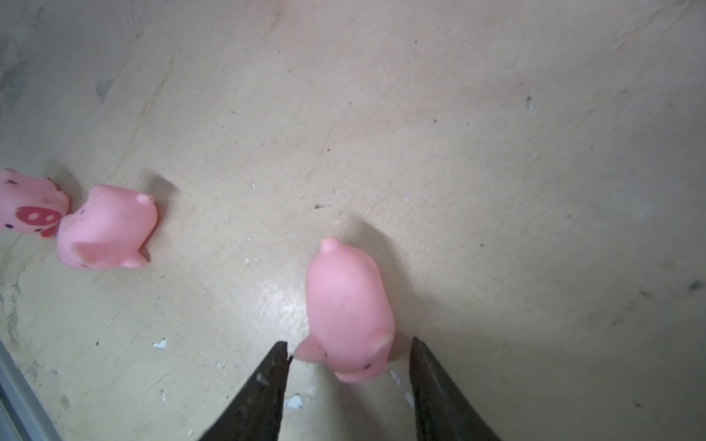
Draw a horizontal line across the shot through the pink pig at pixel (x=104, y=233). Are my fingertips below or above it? below
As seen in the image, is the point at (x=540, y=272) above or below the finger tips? above
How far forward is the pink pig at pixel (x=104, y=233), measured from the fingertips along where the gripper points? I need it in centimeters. 4.5 cm
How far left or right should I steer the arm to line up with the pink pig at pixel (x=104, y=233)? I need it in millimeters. 119 mm left
